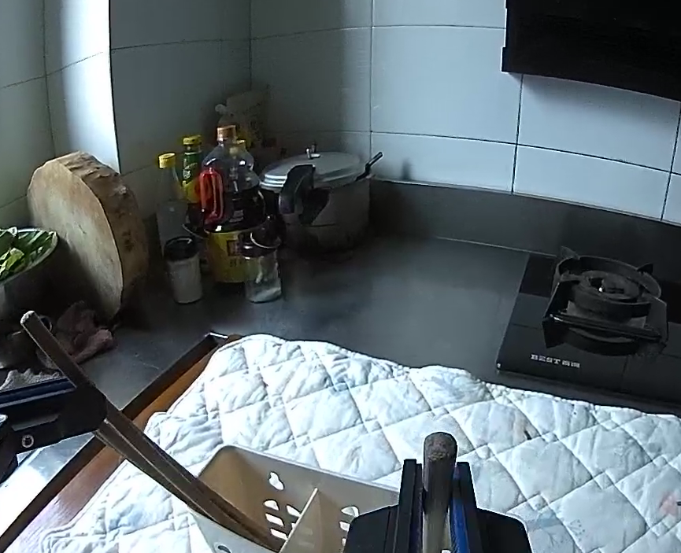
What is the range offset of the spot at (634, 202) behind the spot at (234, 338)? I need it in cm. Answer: 13
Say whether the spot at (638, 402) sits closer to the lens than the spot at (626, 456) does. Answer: no
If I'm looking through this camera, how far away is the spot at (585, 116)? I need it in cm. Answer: 85
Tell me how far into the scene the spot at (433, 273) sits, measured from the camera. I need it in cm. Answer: 91
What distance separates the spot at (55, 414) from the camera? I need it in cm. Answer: 15
